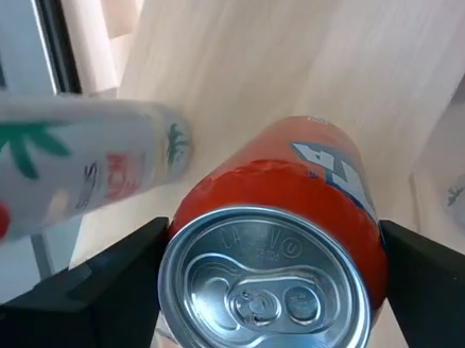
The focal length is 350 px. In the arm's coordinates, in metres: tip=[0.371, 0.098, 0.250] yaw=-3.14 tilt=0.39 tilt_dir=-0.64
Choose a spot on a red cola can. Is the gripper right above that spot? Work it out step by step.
Red cola can: pixel (273, 275)
Spot straight below the gripper: (273, 233)
Offset right in the picture ≈ 0.006 m
Offset up in the picture ≈ -0.003 m
Picture right, in the arm's axes = (cos(yaw), sin(yaw)) = (cos(-3.14), sin(-3.14)) = (-1.000, -0.002)
Picture up, in the arm's axes = (-sin(yaw), cos(yaw)) = (0.002, -1.000)
Move = offset right * picture right + offset up * picture up = 0.006 * (-1.000, -0.002) + (-0.003) * (0.002, -1.000) = (-0.006, 0.003) m
New position = tip + move = (0.371, 0.098) + (-0.006, 0.003) = (0.365, 0.101) m
Length of the move = sqrt((-0.006)^2 + 0.003^2) = 0.007 m
Lined up (within 0.02 m)? 0.007 < 0.02, so yes
